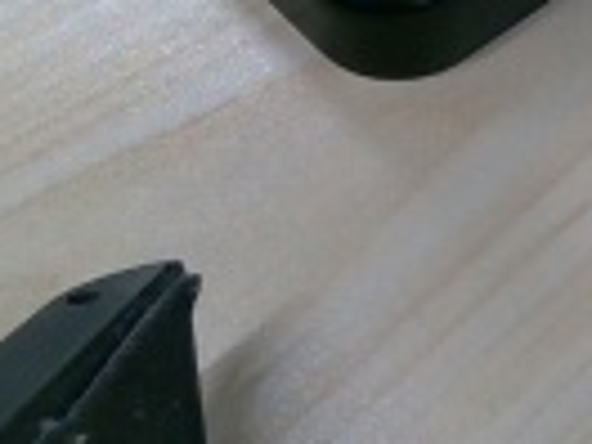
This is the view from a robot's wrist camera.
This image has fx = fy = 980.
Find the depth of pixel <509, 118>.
Pixel <509, 118> sits 4.7 inches from the camera.
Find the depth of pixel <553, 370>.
Pixel <553, 370> sits 4.0 inches from the camera.
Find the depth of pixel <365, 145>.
Pixel <365, 145> sits 4.8 inches from the camera.
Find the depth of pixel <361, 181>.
Pixel <361, 181> sits 4.7 inches from the camera.
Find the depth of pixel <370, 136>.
Pixel <370, 136> sits 4.8 inches from the camera.
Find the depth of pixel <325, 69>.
Pixel <325, 69> sits 5.0 inches from the camera.
